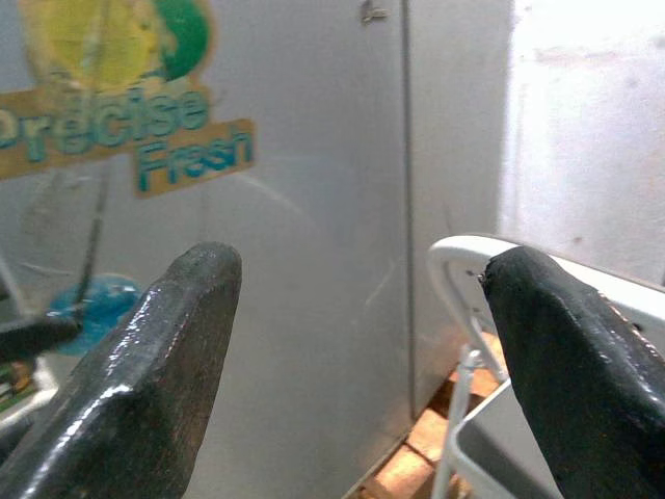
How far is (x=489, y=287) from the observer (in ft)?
0.32

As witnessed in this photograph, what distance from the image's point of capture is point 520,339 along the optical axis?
83 mm

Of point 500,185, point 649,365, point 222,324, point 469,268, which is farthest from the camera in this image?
point 500,185

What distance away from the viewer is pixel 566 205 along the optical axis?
828mm

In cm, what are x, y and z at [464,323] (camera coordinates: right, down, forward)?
(15.0, 9.0, 47.6)

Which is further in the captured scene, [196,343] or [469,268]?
[469,268]

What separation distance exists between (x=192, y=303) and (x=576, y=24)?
0.85 metres

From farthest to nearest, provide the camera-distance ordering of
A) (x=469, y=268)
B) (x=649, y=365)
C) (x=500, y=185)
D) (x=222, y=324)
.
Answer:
1. (x=500, y=185)
2. (x=469, y=268)
3. (x=222, y=324)
4. (x=649, y=365)

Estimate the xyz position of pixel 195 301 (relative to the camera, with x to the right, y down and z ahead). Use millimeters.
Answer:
(-23, 10, 70)

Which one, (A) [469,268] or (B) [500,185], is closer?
(A) [469,268]

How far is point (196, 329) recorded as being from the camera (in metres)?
0.07

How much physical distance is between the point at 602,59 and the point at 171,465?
0.86 metres

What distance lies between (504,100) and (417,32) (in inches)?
12.24

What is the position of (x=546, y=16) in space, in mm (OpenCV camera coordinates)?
(366, -390, 723)

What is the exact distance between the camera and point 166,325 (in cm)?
6.4

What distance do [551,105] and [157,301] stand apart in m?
0.88

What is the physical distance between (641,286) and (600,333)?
263mm

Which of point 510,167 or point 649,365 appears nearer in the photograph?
point 649,365

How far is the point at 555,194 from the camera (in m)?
0.83

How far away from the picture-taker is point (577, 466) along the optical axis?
67 mm

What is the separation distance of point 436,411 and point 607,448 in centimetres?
83.4

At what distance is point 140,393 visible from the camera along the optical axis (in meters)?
0.06

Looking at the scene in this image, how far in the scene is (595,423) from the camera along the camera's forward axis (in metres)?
0.06
